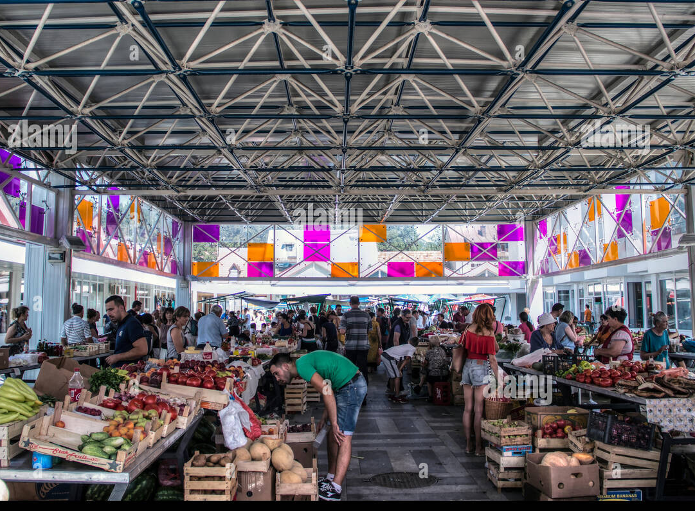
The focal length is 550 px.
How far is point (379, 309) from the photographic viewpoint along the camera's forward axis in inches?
704

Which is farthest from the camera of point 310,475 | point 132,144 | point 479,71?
point 132,144

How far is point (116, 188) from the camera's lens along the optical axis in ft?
57.2

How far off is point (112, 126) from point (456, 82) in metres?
7.78

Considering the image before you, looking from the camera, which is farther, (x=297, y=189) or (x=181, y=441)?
(x=297, y=189)

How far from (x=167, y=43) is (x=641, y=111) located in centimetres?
935

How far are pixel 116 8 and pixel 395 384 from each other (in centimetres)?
829

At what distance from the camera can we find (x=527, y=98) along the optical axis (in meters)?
11.6

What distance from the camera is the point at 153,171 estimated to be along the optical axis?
551 inches

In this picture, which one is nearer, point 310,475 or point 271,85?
point 310,475

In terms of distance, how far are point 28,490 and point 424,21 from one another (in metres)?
7.27

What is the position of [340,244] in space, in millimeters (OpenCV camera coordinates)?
(-346, -518, 25782)

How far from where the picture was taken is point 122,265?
18.6 meters

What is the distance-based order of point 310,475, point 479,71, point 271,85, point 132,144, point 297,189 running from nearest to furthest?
point 310,475 < point 479,71 < point 271,85 < point 132,144 < point 297,189

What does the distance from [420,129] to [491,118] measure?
321cm

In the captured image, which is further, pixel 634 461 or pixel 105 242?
pixel 105 242

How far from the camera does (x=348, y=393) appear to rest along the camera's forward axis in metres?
5.22

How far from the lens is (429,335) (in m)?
16.9

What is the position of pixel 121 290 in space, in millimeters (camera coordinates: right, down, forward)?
(-8122, 1268, 19323)

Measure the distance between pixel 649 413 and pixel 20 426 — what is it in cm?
535

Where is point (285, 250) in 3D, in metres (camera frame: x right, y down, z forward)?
(-2.94, -0.24, 25.58)

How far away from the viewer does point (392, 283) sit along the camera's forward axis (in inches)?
1012

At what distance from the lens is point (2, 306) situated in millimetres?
14740
